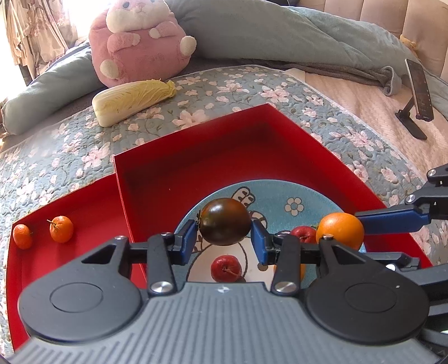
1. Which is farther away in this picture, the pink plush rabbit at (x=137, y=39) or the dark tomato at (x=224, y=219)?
the pink plush rabbit
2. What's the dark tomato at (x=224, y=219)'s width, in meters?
0.037 meters
